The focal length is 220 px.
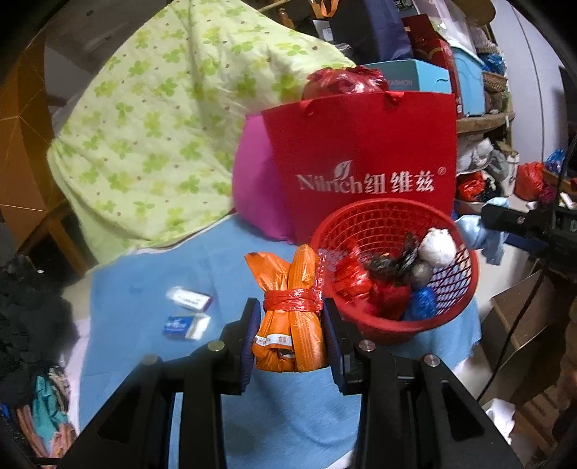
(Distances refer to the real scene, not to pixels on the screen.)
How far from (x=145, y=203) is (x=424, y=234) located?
41.78 inches

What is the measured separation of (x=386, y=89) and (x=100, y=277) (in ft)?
3.662

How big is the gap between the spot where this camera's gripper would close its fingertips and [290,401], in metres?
0.229

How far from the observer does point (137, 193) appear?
0.854 m

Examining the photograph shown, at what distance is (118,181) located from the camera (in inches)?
31.75

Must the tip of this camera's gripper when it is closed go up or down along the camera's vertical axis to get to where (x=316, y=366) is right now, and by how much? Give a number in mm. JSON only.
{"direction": "down", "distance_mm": 19}

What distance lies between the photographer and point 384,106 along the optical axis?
0.833 feet

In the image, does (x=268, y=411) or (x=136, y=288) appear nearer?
(x=268, y=411)

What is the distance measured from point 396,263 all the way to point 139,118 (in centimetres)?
118.5

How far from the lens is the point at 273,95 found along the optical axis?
61.3 centimetres

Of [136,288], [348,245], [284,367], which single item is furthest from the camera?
[136,288]

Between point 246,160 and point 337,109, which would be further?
point 246,160

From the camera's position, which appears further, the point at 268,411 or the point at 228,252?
the point at 228,252

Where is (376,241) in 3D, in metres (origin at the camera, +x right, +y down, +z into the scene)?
(0.166, -0.011, 0.390)

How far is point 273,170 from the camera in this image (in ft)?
1.699

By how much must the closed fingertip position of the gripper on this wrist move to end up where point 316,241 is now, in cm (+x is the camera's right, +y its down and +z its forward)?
(4.0, -4.2, 17.8)

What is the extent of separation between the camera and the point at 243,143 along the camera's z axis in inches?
25.52

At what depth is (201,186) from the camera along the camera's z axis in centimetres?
94.0

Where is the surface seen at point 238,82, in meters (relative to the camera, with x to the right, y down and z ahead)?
(-0.179, -0.598, 0.624)

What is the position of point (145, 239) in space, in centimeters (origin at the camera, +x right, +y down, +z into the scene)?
(-64.4, -3.5, 85.0)

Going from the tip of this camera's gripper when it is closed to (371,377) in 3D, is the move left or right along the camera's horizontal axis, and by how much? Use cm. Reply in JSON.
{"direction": "right", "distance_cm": 2.7}

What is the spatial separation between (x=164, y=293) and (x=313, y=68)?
0.795m

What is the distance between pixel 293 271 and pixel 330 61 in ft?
2.367

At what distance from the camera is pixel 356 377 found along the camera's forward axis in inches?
2.56

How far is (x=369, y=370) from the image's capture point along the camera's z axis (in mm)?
63

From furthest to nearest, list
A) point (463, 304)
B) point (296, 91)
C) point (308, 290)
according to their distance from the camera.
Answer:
point (296, 91), point (463, 304), point (308, 290)

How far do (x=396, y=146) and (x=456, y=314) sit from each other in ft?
0.838
